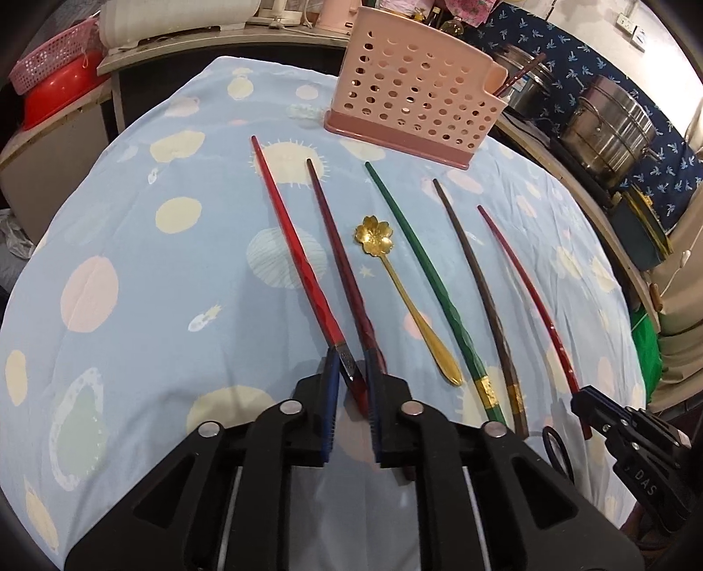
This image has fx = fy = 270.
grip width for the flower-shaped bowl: 2.7cm
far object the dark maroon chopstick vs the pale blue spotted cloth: the dark maroon chopstick
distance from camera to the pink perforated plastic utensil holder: 21.7cm
